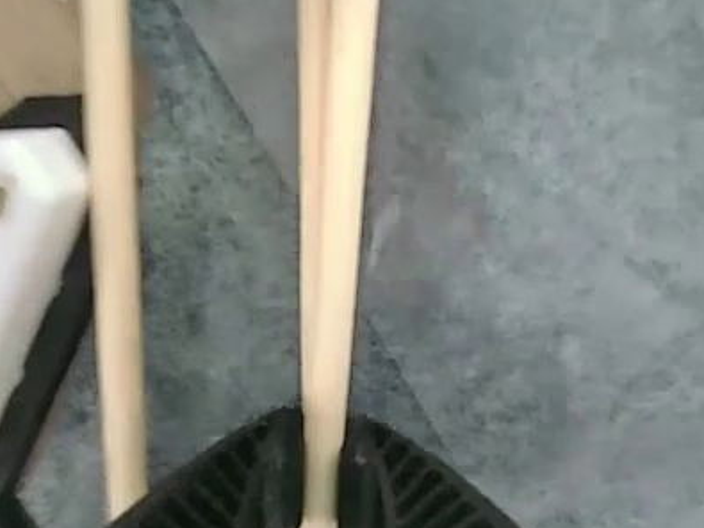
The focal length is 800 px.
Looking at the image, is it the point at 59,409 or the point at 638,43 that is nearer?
the point at 638,43

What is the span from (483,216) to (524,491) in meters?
0.042

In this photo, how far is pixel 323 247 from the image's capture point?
0.352ft

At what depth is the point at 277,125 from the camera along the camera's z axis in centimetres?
10.9

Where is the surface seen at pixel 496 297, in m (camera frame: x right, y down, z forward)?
(0.020, 0.005, 0.112)

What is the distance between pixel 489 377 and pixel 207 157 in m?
0.050

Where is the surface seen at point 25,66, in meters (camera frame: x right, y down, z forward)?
(-0.043, -0.026, 0.109)

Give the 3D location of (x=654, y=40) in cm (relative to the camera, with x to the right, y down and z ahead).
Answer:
(3.9, -2.8, 10.3)

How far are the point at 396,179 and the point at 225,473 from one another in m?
0.046

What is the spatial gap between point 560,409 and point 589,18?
5.3 cm

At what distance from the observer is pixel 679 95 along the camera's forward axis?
10.4 cm

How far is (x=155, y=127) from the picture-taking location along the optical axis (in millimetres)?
111

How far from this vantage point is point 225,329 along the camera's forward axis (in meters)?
0.116

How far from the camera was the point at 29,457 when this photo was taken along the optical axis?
0.414 ft

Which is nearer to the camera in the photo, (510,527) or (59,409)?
(510,527)

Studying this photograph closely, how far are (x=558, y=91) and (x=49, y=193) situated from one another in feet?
0.216

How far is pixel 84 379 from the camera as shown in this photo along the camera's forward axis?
12.2 cm

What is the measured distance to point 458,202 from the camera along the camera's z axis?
0.109 metres

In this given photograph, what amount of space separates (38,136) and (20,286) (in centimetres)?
1.9

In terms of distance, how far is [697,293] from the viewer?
109 millimetres
